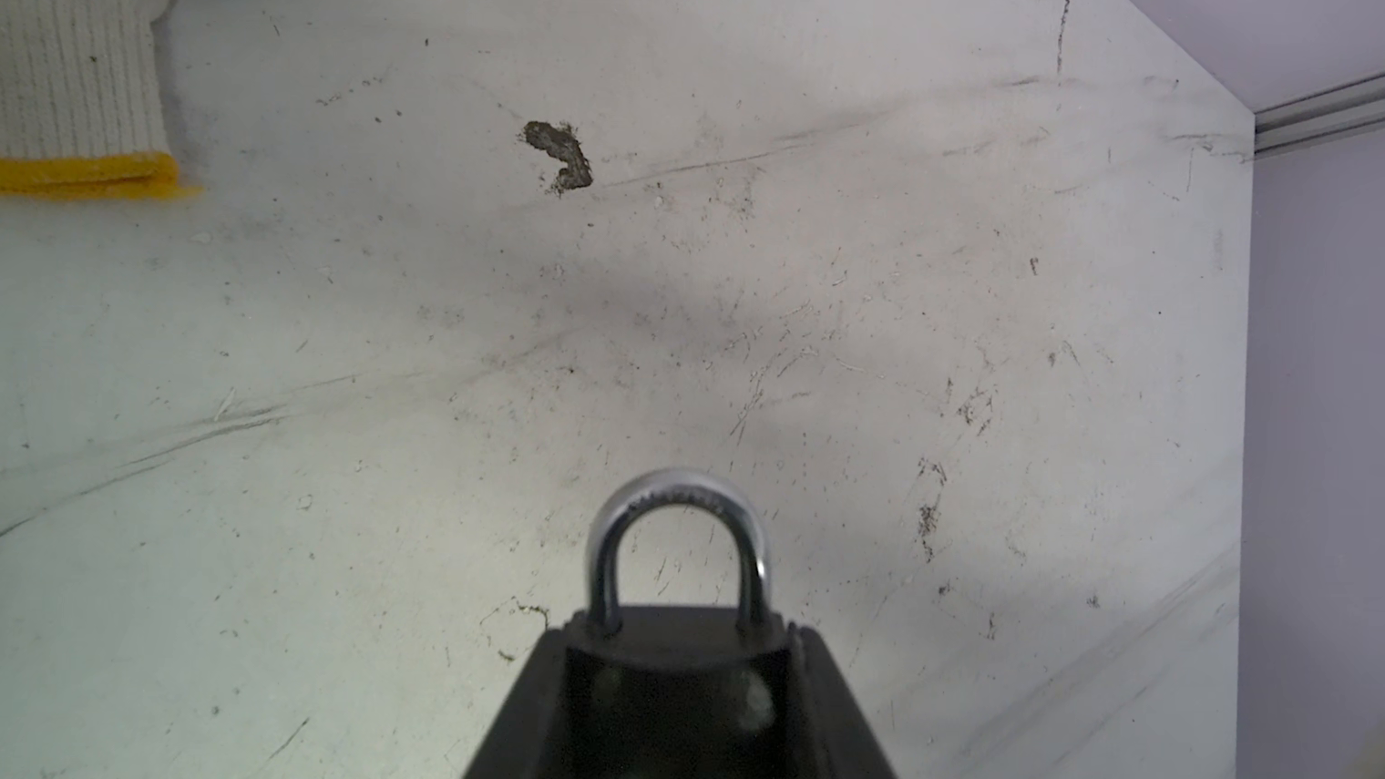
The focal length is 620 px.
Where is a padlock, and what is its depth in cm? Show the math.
Position in the image: (676, 674)
Endpoints: (568, 660), (788, 648)
Apparent span = √((788 − 568)² + (660 − 648)²) = 220 px
Physical span ≈ 2.9 cm
Distance = focal length × physical span / apparent span = 620 × 2.9 / 220 = 8.2 cm
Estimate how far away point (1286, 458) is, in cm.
50.1
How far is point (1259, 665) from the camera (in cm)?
47.7
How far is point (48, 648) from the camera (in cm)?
16.9
